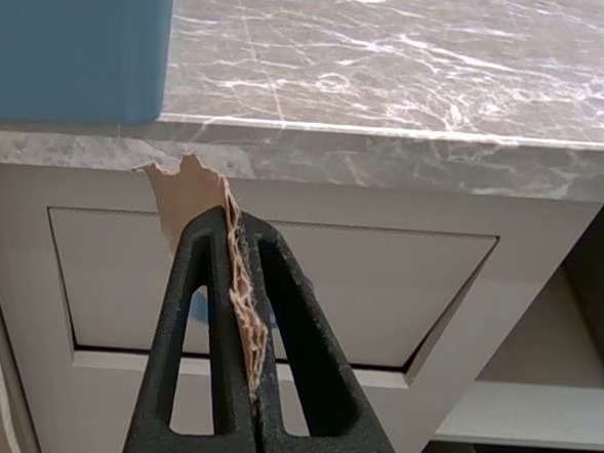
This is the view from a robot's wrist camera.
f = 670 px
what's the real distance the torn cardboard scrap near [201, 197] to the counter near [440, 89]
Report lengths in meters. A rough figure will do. roughly 0.25 m
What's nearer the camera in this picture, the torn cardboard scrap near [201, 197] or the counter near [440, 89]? the torn cardboard scrap
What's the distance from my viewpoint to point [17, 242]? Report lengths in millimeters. roughly 458 mm
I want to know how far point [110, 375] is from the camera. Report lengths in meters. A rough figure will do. roughly 0.61 m
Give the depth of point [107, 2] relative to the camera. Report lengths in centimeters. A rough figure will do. roughly 28 cm
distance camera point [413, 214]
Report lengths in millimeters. roughly 460 mm
